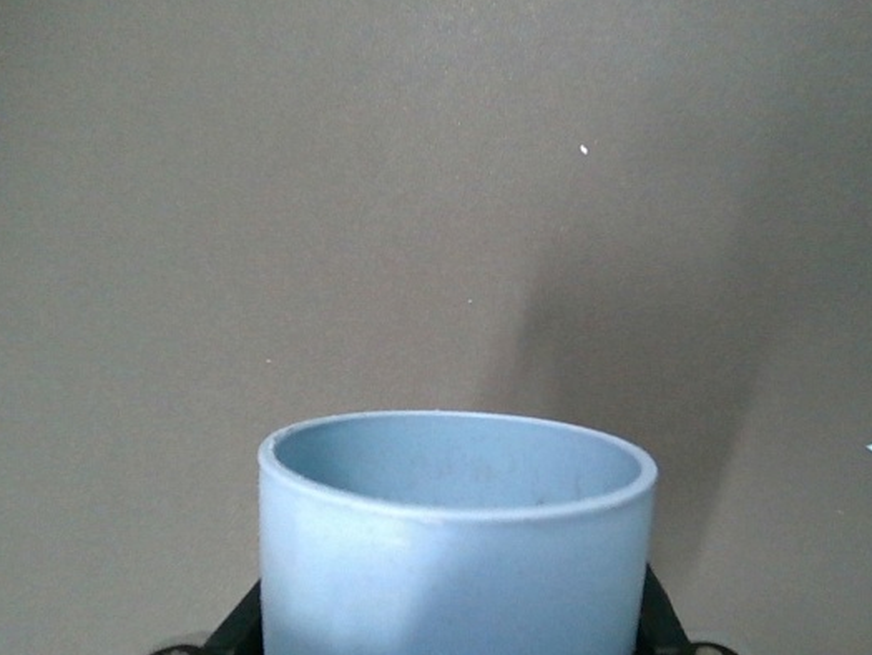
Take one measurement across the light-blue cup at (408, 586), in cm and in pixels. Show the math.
Actual span ~ 6.6 cm
Endpoints: (263, 586), (640, 586)
Span in pixels = 640 - 263 = 377 px
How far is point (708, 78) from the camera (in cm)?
23.8
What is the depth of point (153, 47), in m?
0.251
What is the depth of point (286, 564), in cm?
10.6
